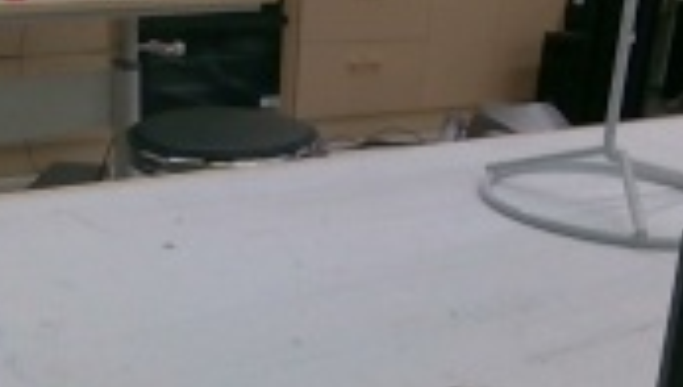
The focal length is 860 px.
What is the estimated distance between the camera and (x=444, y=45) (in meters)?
2.774

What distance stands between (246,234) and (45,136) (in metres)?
1.649

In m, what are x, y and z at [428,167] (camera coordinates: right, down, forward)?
(0.051, -0.015, 0.529)

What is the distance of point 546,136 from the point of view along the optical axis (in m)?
0.659

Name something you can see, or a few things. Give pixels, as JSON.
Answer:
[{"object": "wire stand", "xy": [625, 187]}]

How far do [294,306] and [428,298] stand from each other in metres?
0.054

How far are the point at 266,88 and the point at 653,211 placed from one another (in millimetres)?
1998

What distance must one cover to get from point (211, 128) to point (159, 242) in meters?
1.026

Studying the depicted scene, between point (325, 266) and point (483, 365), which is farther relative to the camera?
point (325, 266)

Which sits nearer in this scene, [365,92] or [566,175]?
[566,175]

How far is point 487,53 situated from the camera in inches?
114.26

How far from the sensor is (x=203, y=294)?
1.039ft

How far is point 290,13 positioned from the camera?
2.402 m

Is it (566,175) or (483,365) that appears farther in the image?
(566,175)

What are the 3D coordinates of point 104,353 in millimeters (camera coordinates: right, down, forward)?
(-76, 51, 266)

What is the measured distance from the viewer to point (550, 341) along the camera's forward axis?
306 millimetres

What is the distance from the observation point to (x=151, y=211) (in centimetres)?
40.8

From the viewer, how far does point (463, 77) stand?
9.400ft
